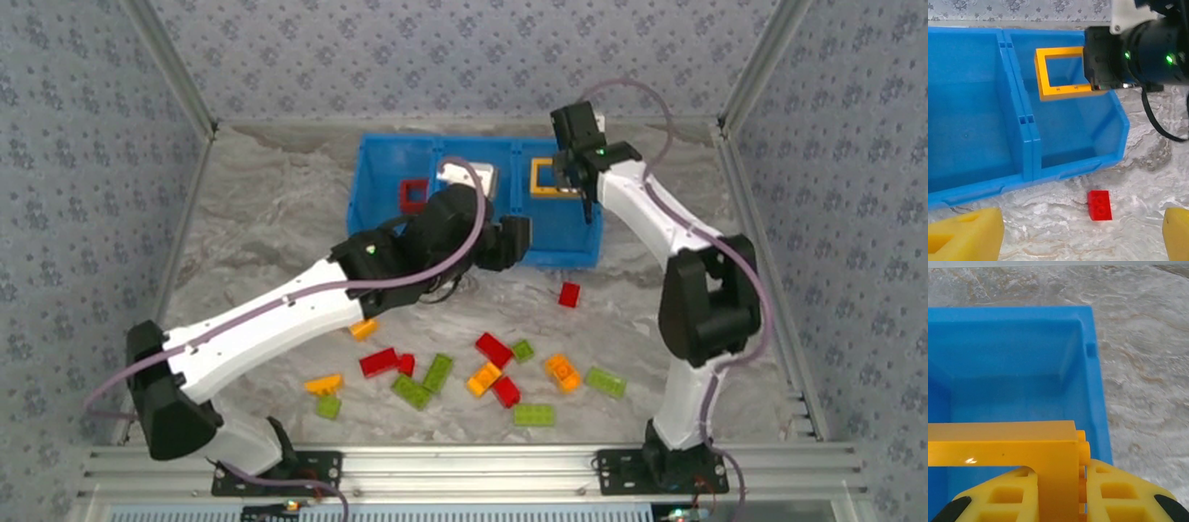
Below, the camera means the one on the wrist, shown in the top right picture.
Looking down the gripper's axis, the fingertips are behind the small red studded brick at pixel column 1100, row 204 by 22.3 centimetres.
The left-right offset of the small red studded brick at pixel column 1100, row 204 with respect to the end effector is 3.0 centimetres to the right.
